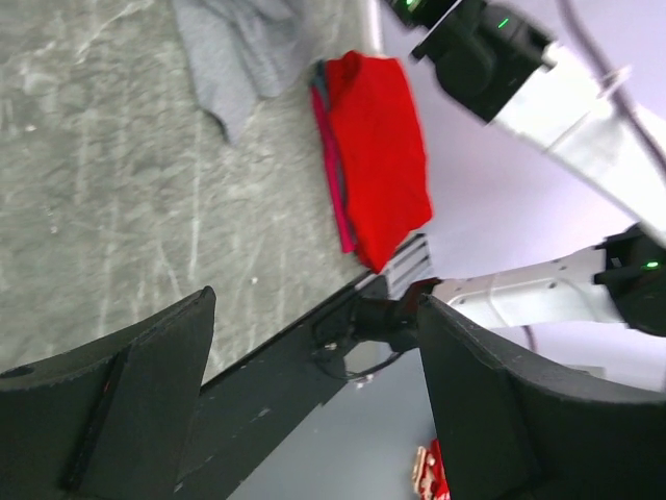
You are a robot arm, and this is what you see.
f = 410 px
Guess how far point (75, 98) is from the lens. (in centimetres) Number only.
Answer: 31.3
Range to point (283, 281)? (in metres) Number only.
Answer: 0.499
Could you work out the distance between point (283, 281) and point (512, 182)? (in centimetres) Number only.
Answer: 45.3
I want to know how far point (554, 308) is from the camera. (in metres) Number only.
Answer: 0.415
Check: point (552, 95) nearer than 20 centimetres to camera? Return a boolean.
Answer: False
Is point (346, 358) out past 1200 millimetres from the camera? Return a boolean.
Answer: False
